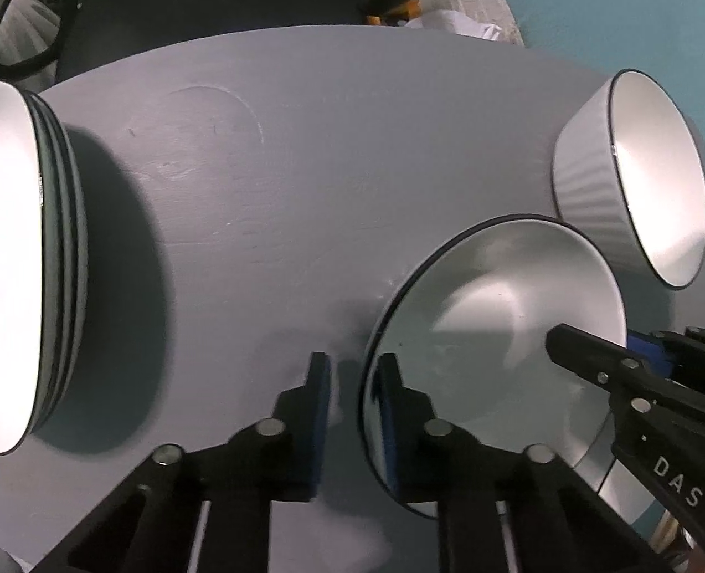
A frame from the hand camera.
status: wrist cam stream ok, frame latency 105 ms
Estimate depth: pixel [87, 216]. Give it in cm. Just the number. 12.1
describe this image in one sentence Black gripper jaws are open around the rim of a white dish on a grey table, with a stack of dishes on the left, a white cup or bowl at upper right and a second black gripper at the right edge.
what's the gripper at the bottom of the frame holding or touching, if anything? no clear grip, open jaws straddling a dish rim
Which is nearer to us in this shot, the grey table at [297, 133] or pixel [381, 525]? grey table at [297, 133]
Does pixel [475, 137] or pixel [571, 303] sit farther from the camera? pixel [475, 137]
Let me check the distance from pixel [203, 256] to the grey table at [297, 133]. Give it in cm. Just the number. 6.5
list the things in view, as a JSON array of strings ["grey table", "stack of white dishes with dark rims", "white round dish with dark rim", "white cup or bowl with dark rim", "black gripper jaws", "second black gripper marked DAS"]
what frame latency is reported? 105 ms
